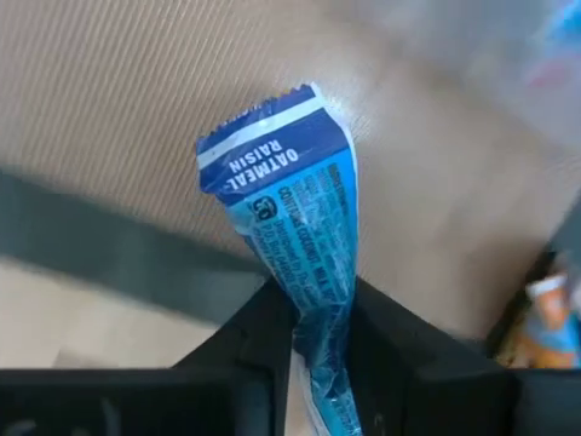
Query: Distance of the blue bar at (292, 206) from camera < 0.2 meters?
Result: Yep.
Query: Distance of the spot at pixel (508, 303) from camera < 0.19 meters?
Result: Yep.
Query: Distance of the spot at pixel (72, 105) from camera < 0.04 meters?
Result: Nope.
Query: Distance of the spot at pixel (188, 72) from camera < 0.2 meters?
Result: Yep.
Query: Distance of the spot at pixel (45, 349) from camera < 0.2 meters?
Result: Yep.
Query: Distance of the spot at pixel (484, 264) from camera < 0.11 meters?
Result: Nope.
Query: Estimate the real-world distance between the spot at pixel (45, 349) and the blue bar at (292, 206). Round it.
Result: 0.09 meters.
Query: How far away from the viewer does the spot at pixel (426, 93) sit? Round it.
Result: 0.12 meters.
